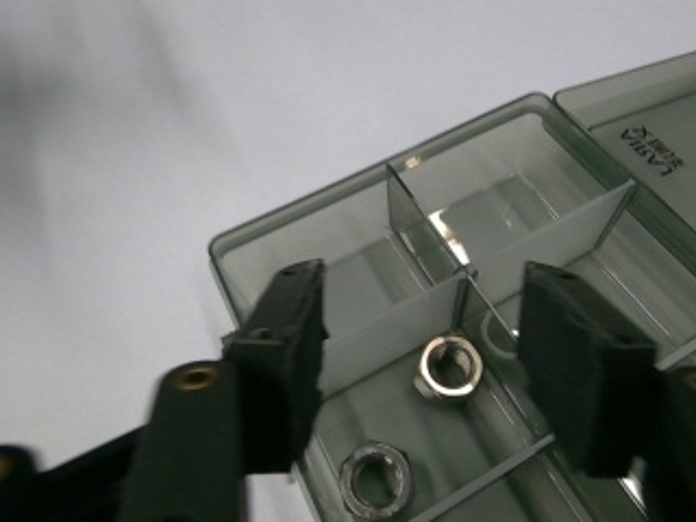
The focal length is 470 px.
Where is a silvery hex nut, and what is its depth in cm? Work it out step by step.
Location: (377, 453)
Endpoints: (340, 480), (409, 480)
Span in the image = 409 - 340 = 69 px
Physical span: about 2.0 cm
Distance = focal length * physical span / span in the image = 470 * 2.0 / 69 = 13.6 cm
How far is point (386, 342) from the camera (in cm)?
14.7
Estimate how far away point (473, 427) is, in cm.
15.1
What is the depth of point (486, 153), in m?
0.18
